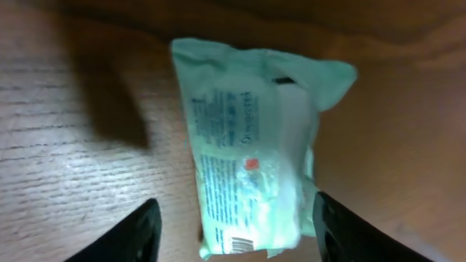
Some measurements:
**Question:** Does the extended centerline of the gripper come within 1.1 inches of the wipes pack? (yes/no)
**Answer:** No

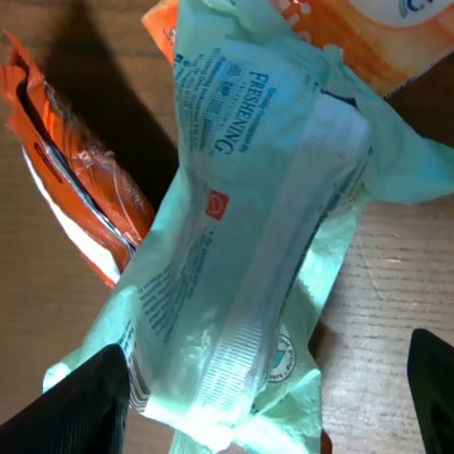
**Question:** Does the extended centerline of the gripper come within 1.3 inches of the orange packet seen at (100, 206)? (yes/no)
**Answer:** No

